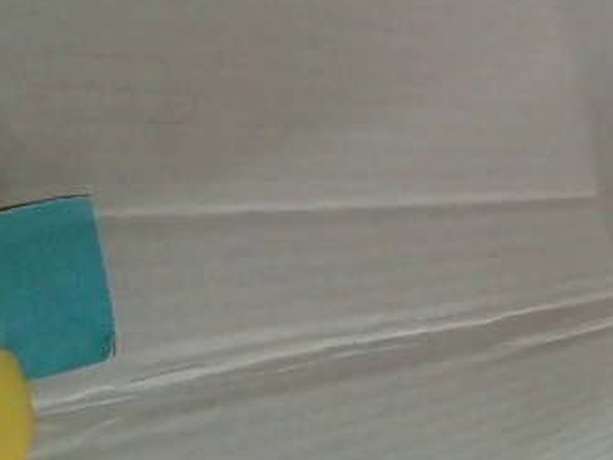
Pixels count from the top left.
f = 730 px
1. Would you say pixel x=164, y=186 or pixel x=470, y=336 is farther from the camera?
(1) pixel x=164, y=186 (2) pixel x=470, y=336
(2) pixel x=470, y=336
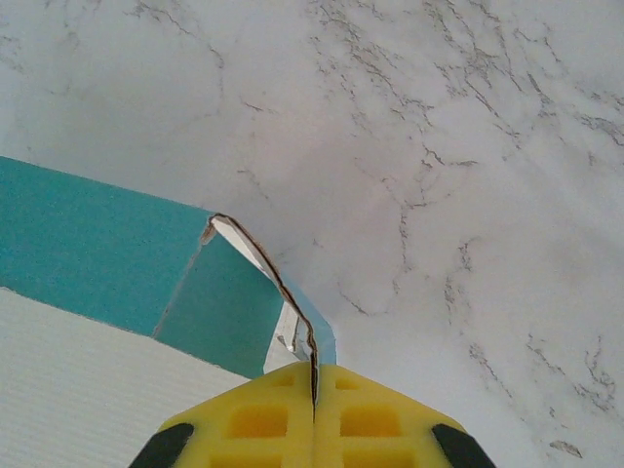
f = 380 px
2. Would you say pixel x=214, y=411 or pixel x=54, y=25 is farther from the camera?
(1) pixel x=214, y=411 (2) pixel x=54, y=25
(2) pixel x=54, y=25
